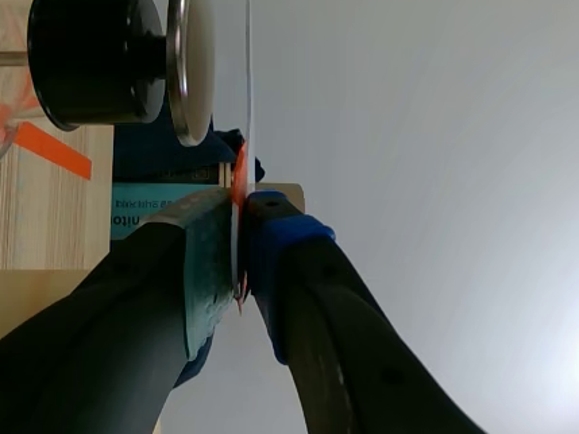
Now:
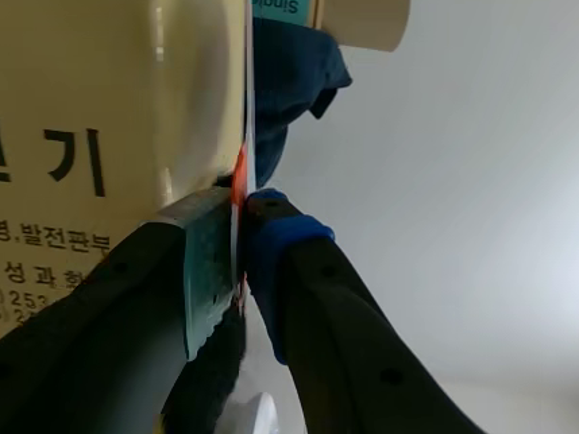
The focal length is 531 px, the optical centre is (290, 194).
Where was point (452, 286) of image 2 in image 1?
hidden
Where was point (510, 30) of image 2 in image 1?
[404, 190]
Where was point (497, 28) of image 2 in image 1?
[393, 191]
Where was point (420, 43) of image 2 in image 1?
[330, 209]
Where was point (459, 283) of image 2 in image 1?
hidden
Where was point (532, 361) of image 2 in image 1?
out of view
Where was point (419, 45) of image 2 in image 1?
[329, 210]
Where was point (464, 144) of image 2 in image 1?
[386, 290]
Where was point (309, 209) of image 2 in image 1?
[252, 369]
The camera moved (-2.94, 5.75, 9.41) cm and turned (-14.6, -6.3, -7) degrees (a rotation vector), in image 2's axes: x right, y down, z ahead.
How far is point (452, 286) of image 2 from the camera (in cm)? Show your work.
Same point in image 1: hidden, so can't triangulate
Depth by eye ≈ 180.7 cm
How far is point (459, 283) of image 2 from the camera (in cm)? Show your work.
Same point in image 1: hidden, so can't triangulate
Depth by eye ≈ 178.2 cm
